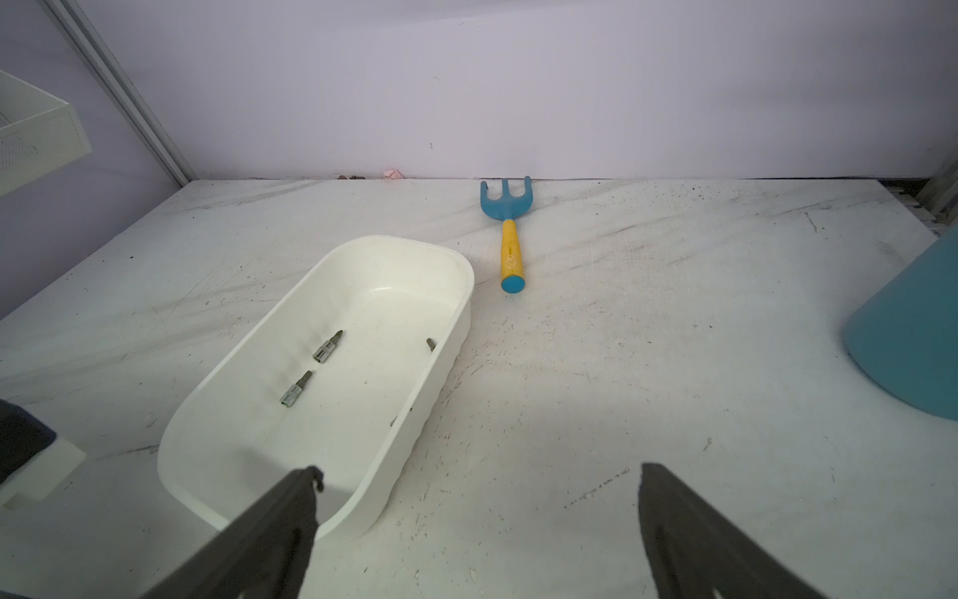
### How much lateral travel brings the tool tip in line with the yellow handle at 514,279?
Right 4.1 cm.

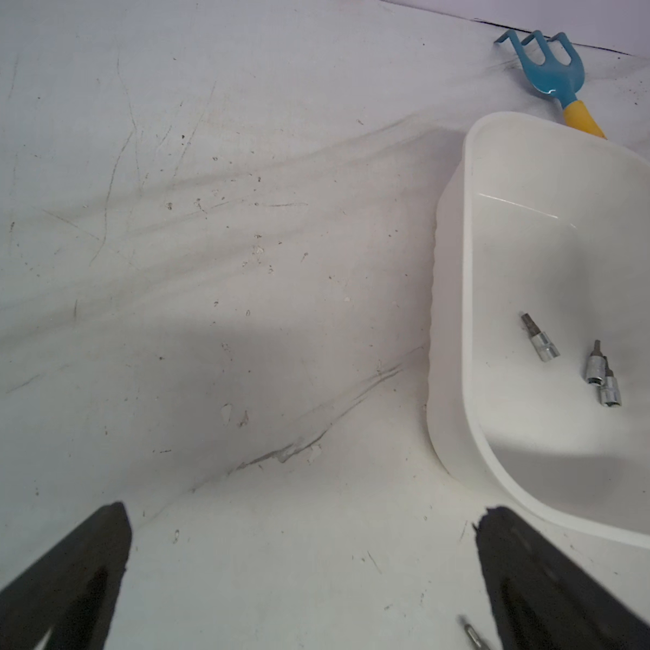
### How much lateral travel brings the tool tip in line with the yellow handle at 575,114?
Right 25.5 cm.

